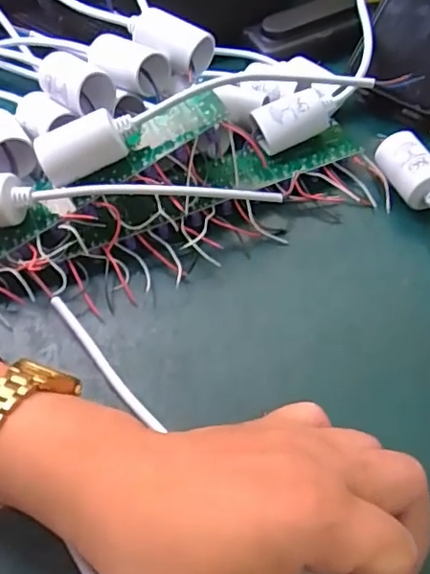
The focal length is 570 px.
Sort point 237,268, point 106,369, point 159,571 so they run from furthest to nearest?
point 237,268 → point 106,369 → point 159,571

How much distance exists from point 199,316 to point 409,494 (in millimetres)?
140

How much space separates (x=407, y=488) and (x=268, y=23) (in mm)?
334

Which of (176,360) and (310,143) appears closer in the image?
(176,360)

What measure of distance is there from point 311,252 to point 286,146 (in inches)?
2.83

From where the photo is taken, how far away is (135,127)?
301 mm

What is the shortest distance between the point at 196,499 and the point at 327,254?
17.1cm

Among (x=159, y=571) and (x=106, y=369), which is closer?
(x=159, y=571)

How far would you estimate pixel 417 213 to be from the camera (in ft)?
1.094

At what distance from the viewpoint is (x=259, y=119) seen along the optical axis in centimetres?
33.9

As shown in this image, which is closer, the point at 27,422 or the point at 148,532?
the point at 148,532

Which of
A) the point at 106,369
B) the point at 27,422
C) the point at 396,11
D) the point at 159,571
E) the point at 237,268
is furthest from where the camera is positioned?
the point at 396,11

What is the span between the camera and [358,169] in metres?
0.343

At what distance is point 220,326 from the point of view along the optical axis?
1.003 ft

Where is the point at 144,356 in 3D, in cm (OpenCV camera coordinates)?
(-3.6, 3.5, 30.0)

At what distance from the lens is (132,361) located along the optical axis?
0.298m

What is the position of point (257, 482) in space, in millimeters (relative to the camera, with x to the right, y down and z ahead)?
(14, 65, 196)

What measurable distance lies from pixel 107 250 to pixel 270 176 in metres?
0.107

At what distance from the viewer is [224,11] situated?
414mm

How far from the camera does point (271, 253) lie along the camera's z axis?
0.327 m

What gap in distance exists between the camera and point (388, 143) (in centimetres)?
33.2

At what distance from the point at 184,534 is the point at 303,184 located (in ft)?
0.711

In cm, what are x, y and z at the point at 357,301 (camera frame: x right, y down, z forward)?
(7.6, 0.7, 30.2)
